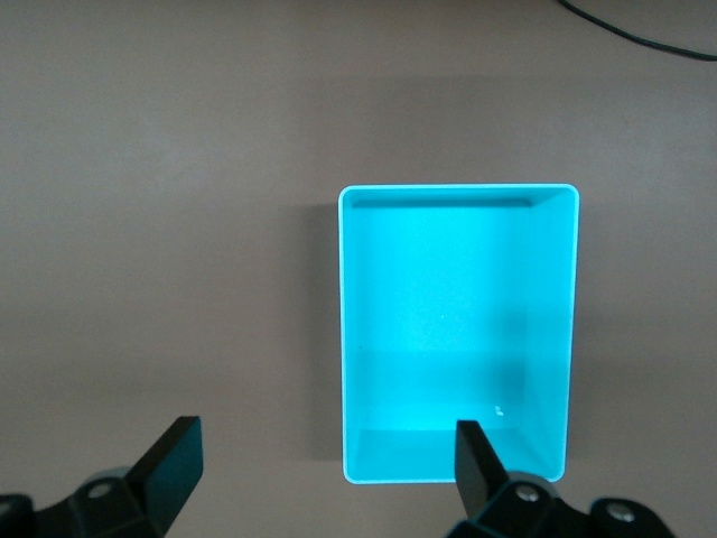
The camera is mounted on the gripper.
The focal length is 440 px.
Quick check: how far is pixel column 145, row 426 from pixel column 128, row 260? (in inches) 8.7
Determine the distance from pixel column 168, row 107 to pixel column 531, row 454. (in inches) 23.8
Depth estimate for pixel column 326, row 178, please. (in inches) 20.8
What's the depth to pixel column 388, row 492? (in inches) 22.7
